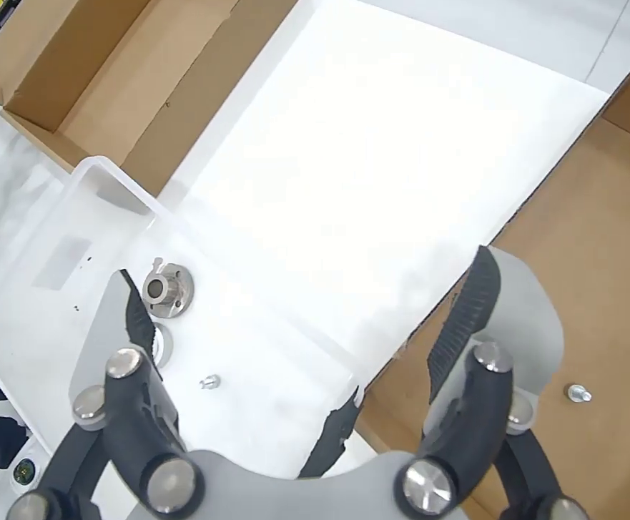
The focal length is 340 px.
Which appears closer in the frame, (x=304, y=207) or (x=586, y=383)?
(x=586, y=383)

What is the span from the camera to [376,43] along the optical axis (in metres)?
0.36

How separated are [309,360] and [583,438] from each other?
21.5 cm

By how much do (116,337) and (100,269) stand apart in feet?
1.11

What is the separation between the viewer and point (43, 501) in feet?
0.21

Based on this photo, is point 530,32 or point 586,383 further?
point 530,32

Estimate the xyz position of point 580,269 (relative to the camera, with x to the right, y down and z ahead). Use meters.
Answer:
(0.206, 0.010, 0.267)

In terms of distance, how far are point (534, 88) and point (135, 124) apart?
0.44 meters

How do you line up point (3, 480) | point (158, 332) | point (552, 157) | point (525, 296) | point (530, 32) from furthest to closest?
point (530, 32)
point (3, 480)
point (158, 332)
point (552, 157)
point (525, 296)

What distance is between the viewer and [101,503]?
0.33 m

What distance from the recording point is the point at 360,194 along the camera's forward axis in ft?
1.08

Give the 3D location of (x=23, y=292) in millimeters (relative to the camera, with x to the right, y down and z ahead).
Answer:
(-277, 33, 318)

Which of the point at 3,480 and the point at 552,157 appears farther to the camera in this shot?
the point at 3,480

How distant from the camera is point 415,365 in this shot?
0.933 feet

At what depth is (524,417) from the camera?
0.08m

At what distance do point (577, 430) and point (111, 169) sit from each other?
0.42m

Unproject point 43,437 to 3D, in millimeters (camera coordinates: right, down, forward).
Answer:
(-207, 136, 259)

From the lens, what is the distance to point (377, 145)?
33.6cm

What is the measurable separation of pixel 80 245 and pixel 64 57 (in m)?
0.26

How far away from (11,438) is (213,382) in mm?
830

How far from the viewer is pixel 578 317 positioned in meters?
0.26

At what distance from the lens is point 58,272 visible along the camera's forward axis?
1.100ft

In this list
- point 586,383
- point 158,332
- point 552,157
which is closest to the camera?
point 586,383
